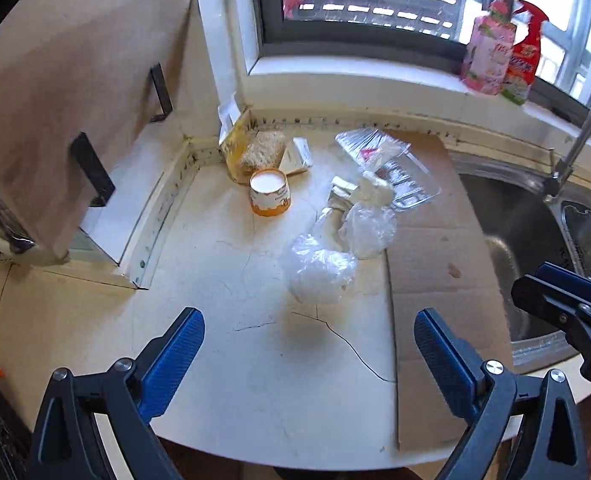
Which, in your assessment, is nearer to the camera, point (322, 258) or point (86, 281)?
point (322, 258)

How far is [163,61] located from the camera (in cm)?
24.0

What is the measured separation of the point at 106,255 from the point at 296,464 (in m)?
0.323

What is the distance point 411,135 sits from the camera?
44.9 centimetres

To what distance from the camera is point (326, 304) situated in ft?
0.949

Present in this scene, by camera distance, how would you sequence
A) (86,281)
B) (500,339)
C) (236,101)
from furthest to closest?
1. (236,101)
2. (86,281)
3. (500,339)

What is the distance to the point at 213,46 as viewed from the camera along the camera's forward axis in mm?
296

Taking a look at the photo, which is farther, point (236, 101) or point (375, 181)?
point (236, 101)

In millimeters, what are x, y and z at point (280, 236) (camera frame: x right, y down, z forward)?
(-20, -4, 344)

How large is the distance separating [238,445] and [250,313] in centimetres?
15.5

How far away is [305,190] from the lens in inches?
15.23

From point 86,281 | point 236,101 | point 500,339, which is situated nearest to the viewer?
point 500,339

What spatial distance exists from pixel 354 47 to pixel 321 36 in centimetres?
7.9

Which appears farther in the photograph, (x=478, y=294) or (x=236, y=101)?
(x=236, y=101)

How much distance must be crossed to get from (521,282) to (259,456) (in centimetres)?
27.4

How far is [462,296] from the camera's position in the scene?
10.59 inches

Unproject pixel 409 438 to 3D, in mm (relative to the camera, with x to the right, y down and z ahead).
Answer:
(114, 203, 191)

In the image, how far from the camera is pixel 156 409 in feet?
0.211

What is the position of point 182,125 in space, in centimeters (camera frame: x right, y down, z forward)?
(-20.2, -20.3, 40.3)

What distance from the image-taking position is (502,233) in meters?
0.508

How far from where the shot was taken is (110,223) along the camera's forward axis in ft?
0.881

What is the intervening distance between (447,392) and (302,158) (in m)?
0.363

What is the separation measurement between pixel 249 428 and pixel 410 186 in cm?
38.8
